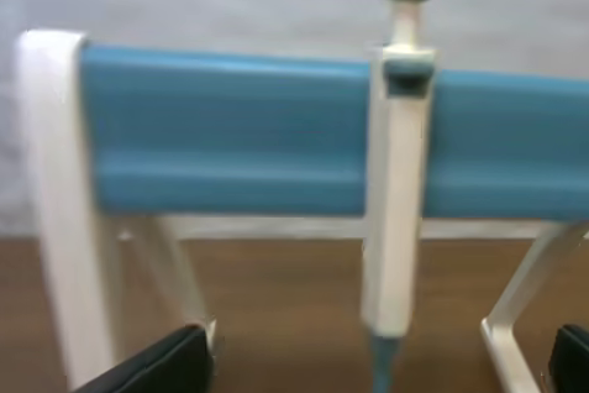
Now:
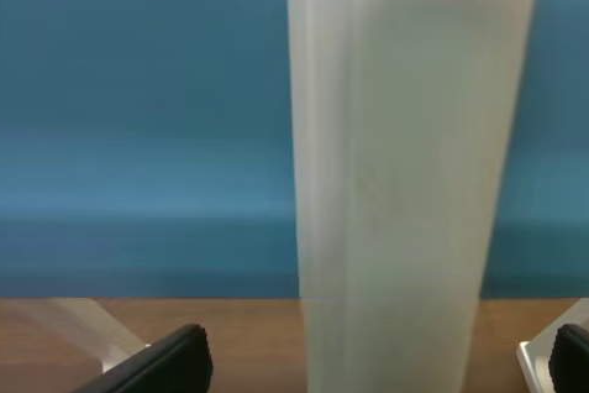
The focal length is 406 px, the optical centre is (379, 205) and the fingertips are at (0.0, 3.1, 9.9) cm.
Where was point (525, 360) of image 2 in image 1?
[485, 328]
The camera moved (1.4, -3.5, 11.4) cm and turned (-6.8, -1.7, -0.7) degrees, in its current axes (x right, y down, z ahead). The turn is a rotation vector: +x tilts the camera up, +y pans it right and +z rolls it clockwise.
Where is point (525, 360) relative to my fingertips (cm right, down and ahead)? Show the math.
In image 1: (485, 328)
Lens distortion: small
With the camera's turn undone = (485, 328) rotated by (6.8, 1.7, 0.7) degrees = (494, 279)
Parallax in y = 279 − 360 = -81 px
Pixels from centre = 279 − 205 = 74 px
Depth = (focal length × move down − pixels from centre × move ahead) / parallax = (406 × (-3.5) − 74 × 11.4) / (-81) = (-1421 − 843.6) / (-81) = -2264.6 / (-81) = 28.0 cm
Right of the camera = (x − centre x) × depth / focal length = (525 − 379) × 28.0 / 406 = 10.1 cm
Down from the camera = (y − centre y) × depth / focal length = (360 − 205) × 28.0 / 406 = 10.7 cm
From the fingertips = (right, down, depth) − fingertips = (10.1, 10.7, 28.0) − (0.0, 3.1, 9.9) = (10.1, 7.6, 18.1) cm
Would the fingertips close on that exact spot? no
